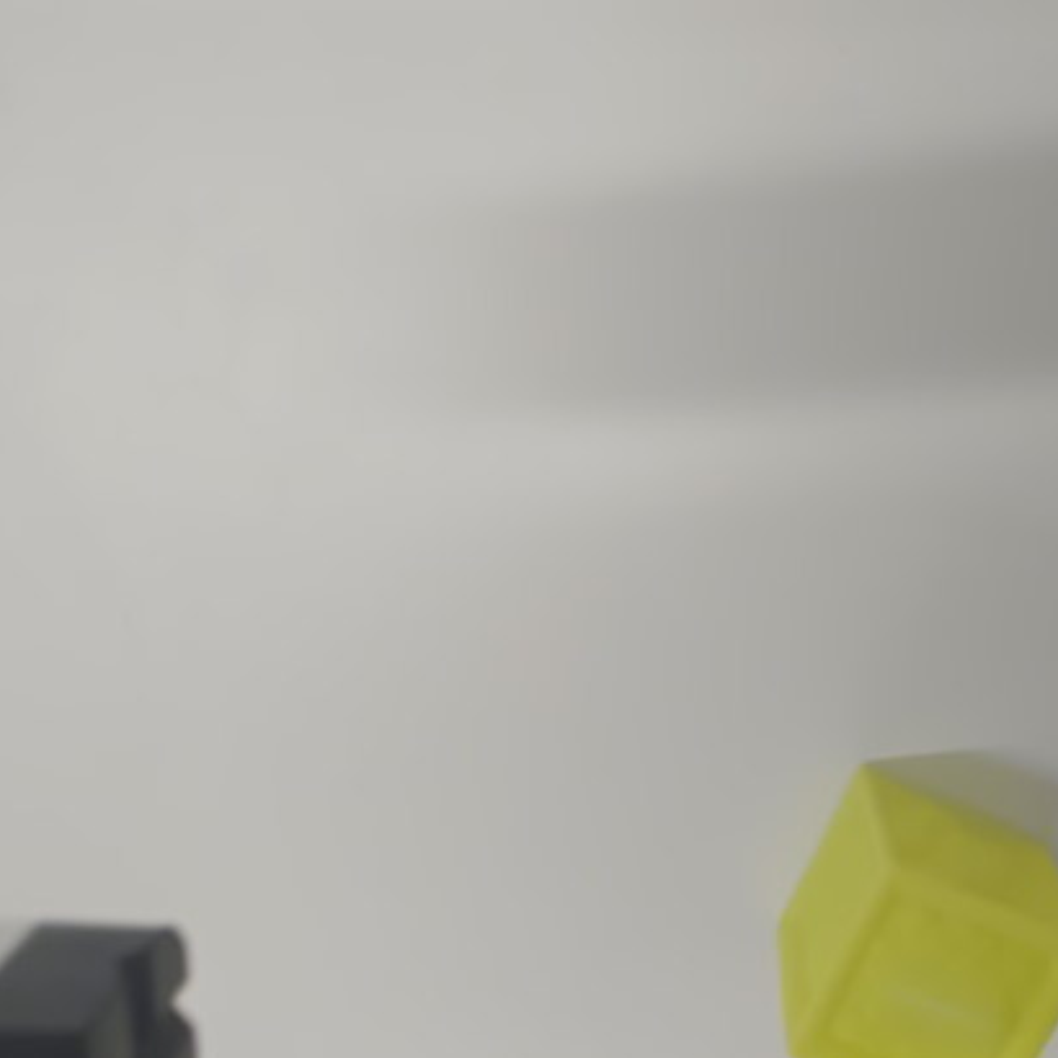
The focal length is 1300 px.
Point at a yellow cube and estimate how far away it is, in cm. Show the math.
Position in the image: (938, 943)
Edge pixels: (799, 890), (1057, 1019)
Size in pixels = √((1057 − 799)² + (1019 − 890)²) = 288 px
True size ≈ 7.1 cm
Depth = focal length × true size / size in pixels = 1300 × 7.1 / 288 = 32.0 cm
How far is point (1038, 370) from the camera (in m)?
0.311
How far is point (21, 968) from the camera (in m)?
0.096
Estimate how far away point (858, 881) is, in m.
0.307
